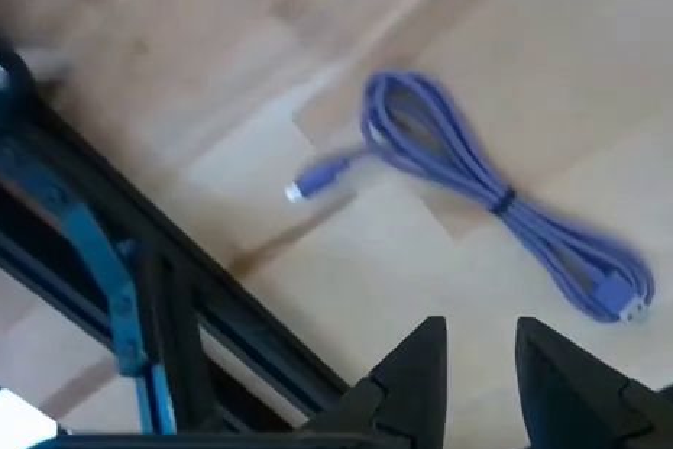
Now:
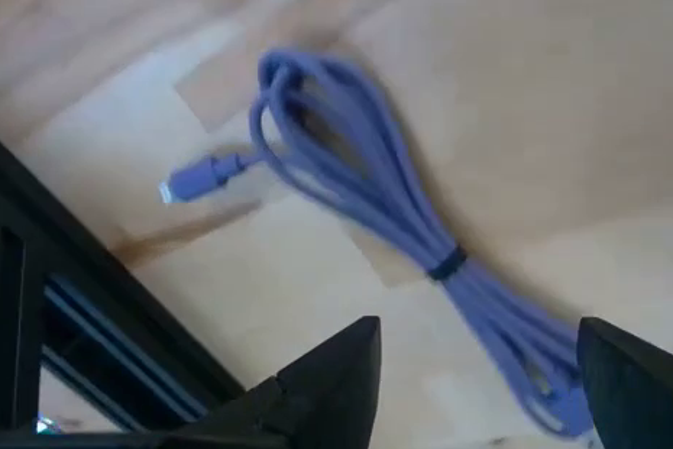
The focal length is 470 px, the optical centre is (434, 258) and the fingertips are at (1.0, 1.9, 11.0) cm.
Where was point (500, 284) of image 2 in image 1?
[542, 208]
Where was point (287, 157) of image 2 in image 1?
[387, 145]
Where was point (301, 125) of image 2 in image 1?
[394, 121]
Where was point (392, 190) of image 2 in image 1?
[462, 154]
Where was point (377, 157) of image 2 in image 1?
[449, 132]
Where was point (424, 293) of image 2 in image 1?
[485, 234]
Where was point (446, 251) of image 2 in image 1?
[502, 191]
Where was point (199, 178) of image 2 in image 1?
[318, 176]
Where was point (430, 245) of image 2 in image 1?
[491, 188]
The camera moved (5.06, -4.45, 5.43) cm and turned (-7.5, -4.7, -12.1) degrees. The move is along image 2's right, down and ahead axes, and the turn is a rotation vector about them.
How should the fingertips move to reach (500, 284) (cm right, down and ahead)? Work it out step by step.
Match in image 1: (542, 208)
Lens distortion: small
With the camera's turn undone = (542, 208) rotated by (7.5, 4.7, 12.1) degrees = (601, 172)
Parallax in y = 172 - 284 = -112 px
Pixels from centre = 172 - 258 = -86 px
Depth = (focal length * move down - pixels from centre * move ahead) / parallax = (470 * (-4.45) - (-86) * 5.43) / (-112) = (-2091.5 - (-466.98)) / (-112) = -1624.52 / (-112) = 14.5 cm
Right of the camera = (x - centre x) * depth / focal length = (500 - 434) * 14.5 / 470 = 2.0 cm
Down from the camera = (y - centre y) * depth / focal length = (284 - 258) * 14.5 / 470 = 0.8 cm
From the fingertips = (right, down, depth) - fingertips = (2.0, 0.8, 14.5) - (1.0, 1.9, 11.0) = (1.0, -1.1, 3.5) cm
Would the fingertips close on that exact spot? no
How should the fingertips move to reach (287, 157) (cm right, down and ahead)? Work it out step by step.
Match in image 1: (387, 145)
Lens distortion: small
With the camera's turn undone = (387, 145) rotated by (7.5, 4.7, 12.1) degrees = (457, 75)
Parallax in x = 457 - 287 = 170 px
Pixels from centre = 457 - 434 = 23 px
Depth = (focal length * move right - pixels from centre * move ahead) / parallax = (470 * 5.06 - 23 * 5.43) / 170 = (2378.2 - 124.89) / 170 = 2253.31 / 170 = 13.3 cm
Right of the camera = (x - centre x) * depth / focal length = (287 - 434) * 13.3 / 470 = -4.2 cm
Down from the camera = (y - centre y) * depth / focal length = (157 - 258) * 13.3 / 470 = -2.9 cm
From the fingertips = (right, down, depth) - fingertips = (-4.2, -2.9, 13.3) - (1.0, 1.9, 11.0) = (-5.2, -4.8, 2.3) cm
Would the fingertips close on that exact spot? no
